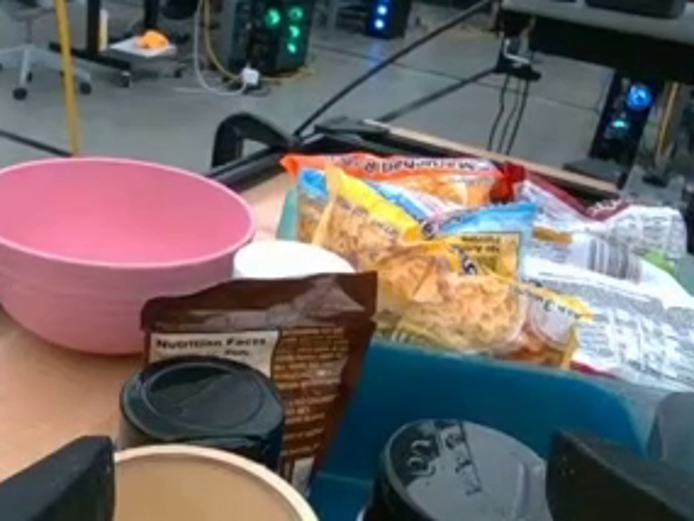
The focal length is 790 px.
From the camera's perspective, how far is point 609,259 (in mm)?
442

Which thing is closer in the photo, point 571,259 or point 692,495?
point 692,495

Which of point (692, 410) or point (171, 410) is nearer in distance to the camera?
point (171, 410)

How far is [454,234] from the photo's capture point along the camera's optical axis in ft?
1.240

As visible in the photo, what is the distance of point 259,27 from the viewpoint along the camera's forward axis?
504.0 cm

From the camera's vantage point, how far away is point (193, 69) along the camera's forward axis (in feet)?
16.354

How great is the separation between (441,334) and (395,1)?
571.5 centimetres

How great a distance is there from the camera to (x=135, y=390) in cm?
20.3

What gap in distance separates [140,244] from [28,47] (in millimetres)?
4373

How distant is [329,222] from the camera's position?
1.168ft

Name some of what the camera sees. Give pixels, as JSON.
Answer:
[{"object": "brown packet", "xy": [259, 361]}]

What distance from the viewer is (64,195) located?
0.452m

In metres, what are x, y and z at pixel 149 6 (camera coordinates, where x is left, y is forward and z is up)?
(1.206, 4.794, 1.540)

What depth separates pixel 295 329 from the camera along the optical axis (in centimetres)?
25.0

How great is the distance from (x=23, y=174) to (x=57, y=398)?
0.465 ft

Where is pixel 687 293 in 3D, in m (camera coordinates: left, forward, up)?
(-0.182, 0.449, -0.019)

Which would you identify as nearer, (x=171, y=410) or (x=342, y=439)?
(x=171, y=410)

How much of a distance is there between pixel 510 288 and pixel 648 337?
10.2cm
